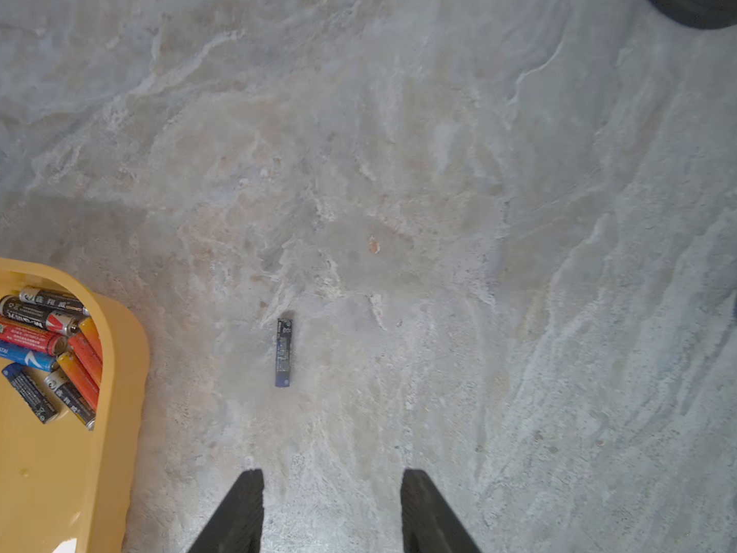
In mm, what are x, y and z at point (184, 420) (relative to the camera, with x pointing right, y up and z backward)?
(-127, -92, -221)

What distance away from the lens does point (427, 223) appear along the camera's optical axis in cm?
26.1

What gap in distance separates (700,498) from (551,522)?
0.349 feet

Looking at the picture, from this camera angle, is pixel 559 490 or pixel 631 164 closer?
pixel 559 490

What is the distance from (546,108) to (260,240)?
236 mm

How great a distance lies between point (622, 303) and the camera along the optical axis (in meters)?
0.271

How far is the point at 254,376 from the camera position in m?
0.231

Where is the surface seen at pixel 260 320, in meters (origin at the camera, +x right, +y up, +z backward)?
(-0.078, -0.030, -0.237)

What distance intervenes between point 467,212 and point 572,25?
0.546ft

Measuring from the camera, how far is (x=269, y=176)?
250 mm

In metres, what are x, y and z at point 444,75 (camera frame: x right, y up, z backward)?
(0.056, 0.143, -0.277)

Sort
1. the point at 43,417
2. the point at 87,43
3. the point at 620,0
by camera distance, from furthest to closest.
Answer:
1. the point at 620,0
2. the point at 87,43
3. the point at 43,417

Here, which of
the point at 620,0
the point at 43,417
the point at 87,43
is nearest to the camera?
the point at 43,417

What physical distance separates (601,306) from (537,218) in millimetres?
75

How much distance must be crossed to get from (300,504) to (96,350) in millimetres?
167

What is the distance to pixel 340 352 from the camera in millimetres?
241

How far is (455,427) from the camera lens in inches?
9.64

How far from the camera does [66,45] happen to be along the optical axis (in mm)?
242

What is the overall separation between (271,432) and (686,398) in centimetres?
29.4

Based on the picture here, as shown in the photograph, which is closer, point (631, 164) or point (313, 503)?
point (313, 503)

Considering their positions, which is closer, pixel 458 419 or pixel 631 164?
pixel 458 419

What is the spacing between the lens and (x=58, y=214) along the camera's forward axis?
0.227 meters

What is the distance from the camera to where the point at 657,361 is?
269 mm
